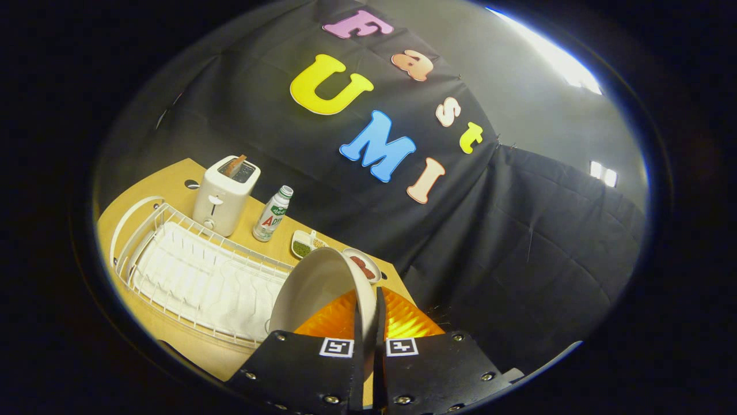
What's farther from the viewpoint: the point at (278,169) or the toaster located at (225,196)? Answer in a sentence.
In this photo, of the point at (278,169) and the toaster located at (225,196), the more distant one is the point at (278,169).
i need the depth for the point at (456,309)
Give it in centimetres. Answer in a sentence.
In camera coordinates, the point at (456,309) has a depth of 91.3 cm.
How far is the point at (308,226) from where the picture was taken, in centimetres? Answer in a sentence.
The point at (308,226) lies at roughly 90.6 cm from the camera.
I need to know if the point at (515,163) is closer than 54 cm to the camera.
nope
